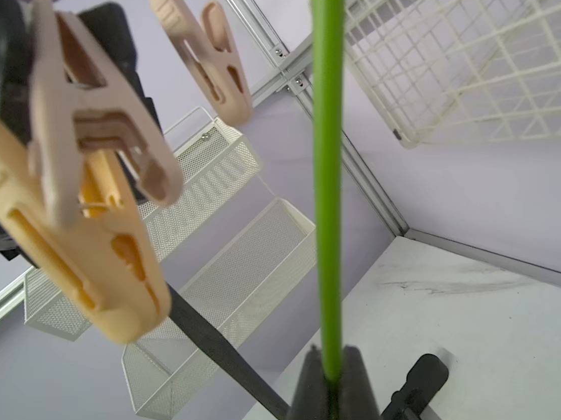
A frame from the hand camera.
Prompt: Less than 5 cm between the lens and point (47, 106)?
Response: no

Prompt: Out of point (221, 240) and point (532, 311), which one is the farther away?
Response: Point (221, 240).

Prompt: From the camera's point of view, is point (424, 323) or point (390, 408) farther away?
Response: Point (424, 323).

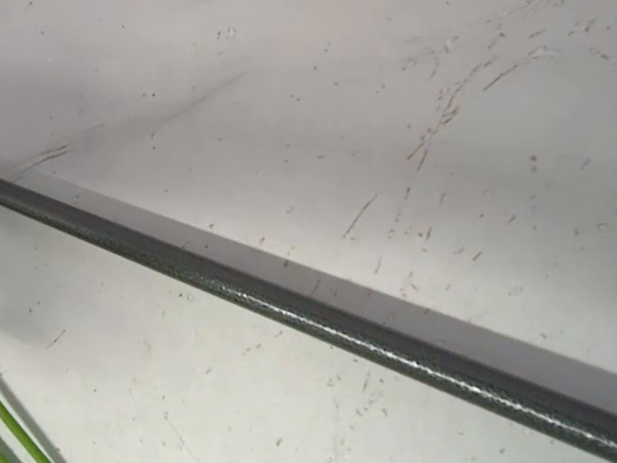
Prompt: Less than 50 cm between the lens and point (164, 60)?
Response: yes

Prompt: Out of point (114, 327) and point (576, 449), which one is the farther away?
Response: Point (114, 327).

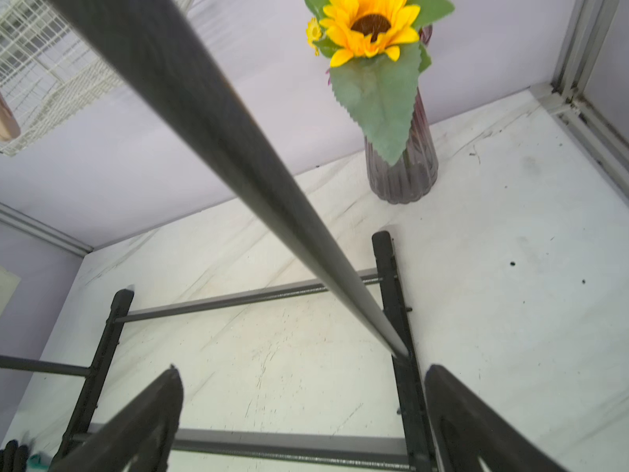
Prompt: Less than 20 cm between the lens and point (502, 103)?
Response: no

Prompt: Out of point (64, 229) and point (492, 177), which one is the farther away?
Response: Point (64, 229).

